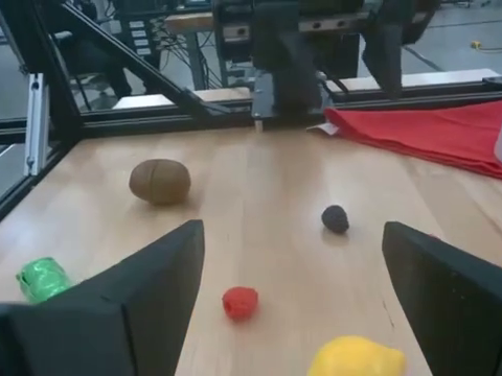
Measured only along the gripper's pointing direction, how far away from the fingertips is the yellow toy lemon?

The yellow toy lemon is 1.8 inches ahead.

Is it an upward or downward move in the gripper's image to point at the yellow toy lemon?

That's a move down.

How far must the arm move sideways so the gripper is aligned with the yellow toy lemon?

My estimate is 1.5 inches right.

